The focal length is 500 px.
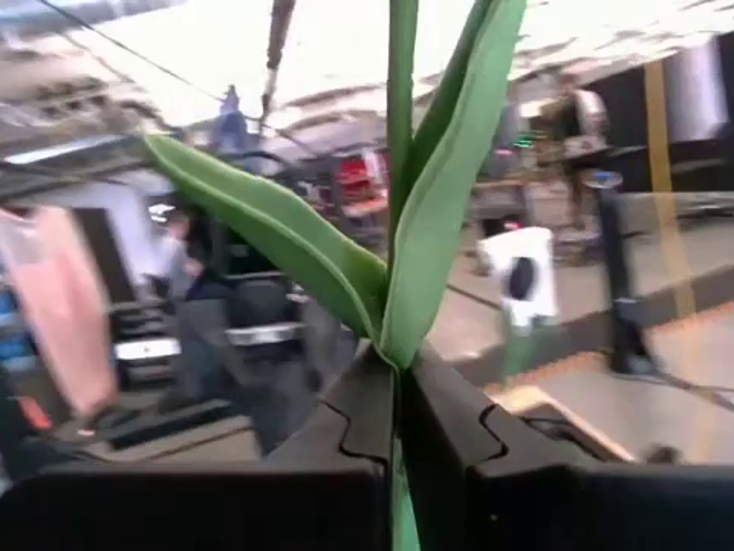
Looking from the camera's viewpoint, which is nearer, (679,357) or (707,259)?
(679,357)

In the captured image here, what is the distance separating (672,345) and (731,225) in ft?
8.93

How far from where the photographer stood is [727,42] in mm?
4837

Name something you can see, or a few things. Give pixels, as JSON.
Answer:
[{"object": "flower", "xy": [398, 182]}]

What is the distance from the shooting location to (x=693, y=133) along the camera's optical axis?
203.06 inches

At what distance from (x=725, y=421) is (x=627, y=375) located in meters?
0.57

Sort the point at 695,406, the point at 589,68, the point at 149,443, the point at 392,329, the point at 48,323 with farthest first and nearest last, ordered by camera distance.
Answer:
the point at 589,68 > the point at 48,323 > the point at 695,406 > the point at 149,443 > the point at 392,329

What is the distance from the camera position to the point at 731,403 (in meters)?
2.17

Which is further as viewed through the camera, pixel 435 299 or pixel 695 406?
pixel 695 406

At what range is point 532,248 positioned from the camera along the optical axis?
11.559 ft

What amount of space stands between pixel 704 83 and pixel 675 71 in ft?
0.96

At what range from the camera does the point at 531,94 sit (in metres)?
5.10

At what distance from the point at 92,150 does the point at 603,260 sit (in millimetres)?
4211

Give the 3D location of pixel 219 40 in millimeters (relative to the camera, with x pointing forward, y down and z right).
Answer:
(3820, -1841, -1161)

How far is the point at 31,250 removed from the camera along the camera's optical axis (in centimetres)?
321.8

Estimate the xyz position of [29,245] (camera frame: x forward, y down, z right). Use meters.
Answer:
(3.216, -0.201, -2.278)

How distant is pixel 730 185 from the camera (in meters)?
5.13

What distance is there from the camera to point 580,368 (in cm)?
283.3
